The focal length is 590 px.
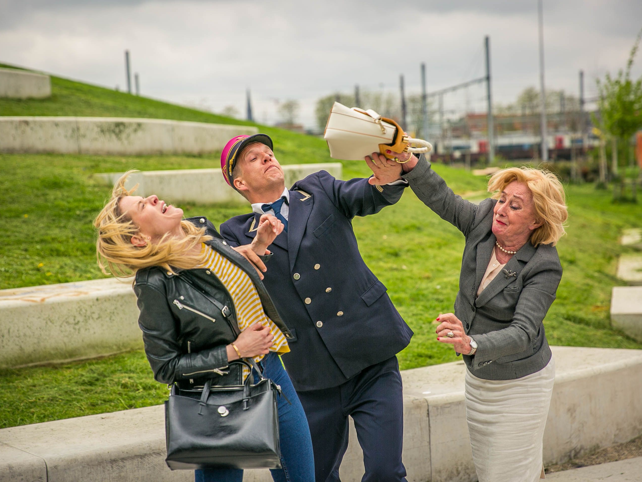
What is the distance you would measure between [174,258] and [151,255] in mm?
81

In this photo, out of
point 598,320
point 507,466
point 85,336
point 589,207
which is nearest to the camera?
point 507,466

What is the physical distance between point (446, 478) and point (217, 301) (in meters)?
2.31

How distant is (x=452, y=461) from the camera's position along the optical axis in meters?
3.75

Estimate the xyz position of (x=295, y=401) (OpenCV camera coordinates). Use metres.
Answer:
(-0.10, 0.65, 2.41)

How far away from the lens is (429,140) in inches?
1640

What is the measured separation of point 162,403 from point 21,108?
826 cm

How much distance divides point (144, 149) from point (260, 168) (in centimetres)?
731

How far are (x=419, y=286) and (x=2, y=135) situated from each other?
19.8ft

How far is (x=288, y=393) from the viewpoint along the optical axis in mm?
2411

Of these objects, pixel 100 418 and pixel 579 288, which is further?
pixel 579 288

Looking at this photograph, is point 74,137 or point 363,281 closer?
point 363,281

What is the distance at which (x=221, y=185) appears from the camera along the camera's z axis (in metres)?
8.02

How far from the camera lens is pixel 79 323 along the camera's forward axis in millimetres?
4520

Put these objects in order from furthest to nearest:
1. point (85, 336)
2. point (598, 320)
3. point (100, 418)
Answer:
point (598, 320) > point (85, 336) > point (100, 418)

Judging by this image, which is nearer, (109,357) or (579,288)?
(109,357)

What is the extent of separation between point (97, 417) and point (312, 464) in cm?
169

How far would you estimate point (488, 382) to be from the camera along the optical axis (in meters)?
2.70

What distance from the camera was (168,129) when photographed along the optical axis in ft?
31.8

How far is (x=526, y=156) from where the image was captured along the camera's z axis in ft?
161

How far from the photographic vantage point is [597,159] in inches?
1422

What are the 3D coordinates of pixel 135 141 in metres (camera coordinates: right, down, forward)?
(-2.91, -1.57, 9.34)

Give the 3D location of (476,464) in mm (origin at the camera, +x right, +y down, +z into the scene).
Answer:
(738, 1054, 2796)
